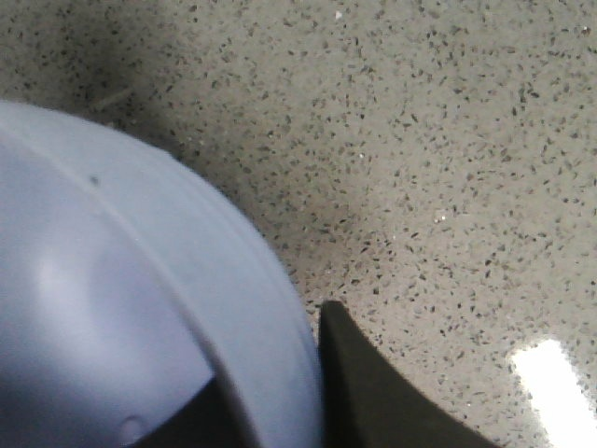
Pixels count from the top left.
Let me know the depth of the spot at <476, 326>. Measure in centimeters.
About 18.0cm.

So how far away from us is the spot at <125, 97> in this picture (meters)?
About 0.194m.

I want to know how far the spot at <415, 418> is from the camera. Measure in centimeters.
About 6.8cm.

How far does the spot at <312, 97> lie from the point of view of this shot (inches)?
About 7.4in.

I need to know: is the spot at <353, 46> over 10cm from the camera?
Yes.

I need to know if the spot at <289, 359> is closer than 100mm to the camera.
Yes.

